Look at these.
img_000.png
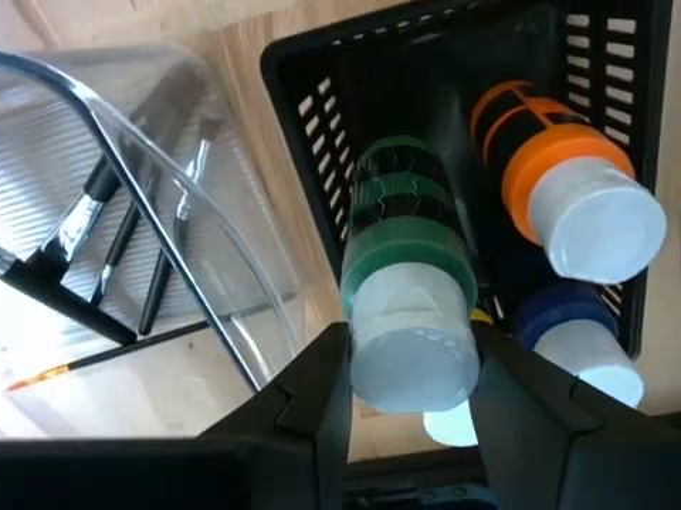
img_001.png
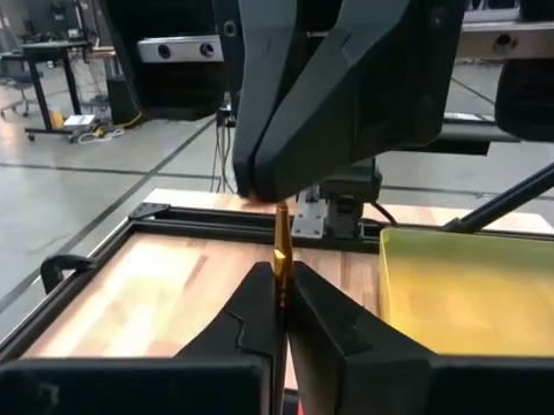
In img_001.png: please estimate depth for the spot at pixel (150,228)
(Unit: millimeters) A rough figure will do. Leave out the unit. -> 647
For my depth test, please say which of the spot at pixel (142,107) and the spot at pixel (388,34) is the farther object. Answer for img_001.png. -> spot at pixel (142,107)
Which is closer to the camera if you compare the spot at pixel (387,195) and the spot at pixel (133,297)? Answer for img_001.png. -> spot at pixel (133,297)
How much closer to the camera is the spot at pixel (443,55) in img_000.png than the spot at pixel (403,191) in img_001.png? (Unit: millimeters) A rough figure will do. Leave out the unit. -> 2638
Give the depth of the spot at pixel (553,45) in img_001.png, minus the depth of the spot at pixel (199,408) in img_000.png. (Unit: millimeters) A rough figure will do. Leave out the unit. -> -188
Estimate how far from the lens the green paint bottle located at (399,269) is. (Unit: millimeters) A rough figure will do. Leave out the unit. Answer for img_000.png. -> 101
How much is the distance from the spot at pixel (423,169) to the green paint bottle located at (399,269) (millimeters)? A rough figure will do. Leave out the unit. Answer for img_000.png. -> 48
